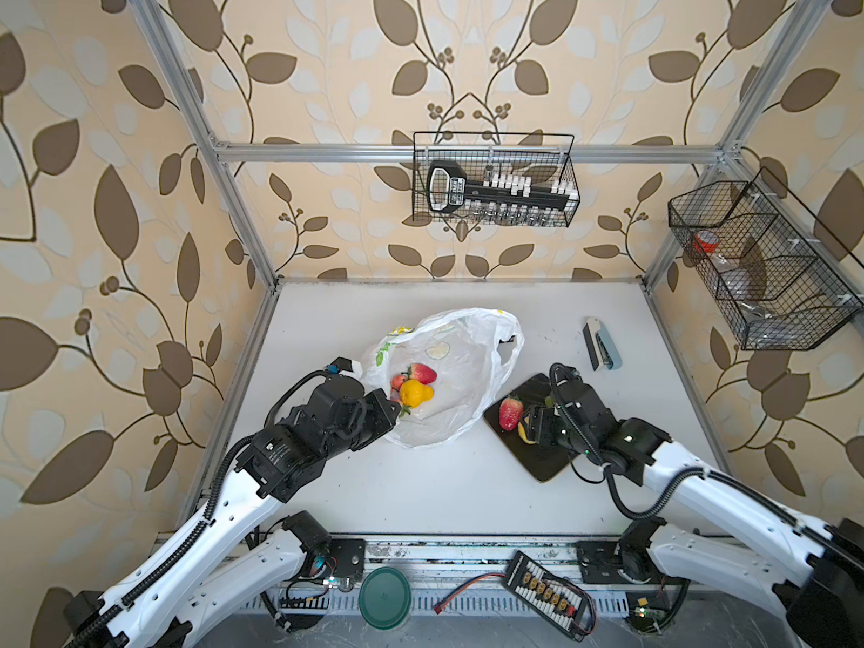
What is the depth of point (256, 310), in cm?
122.3
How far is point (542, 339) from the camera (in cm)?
109.4
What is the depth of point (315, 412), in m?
0.517
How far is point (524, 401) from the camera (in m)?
0.908
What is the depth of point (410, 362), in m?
1.019
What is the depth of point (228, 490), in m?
0.463
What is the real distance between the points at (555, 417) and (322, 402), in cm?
42.9
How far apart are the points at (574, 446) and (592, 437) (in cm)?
6.3
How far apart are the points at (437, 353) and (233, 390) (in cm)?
55.0
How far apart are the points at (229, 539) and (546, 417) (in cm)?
51.6
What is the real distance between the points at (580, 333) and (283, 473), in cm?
87.0
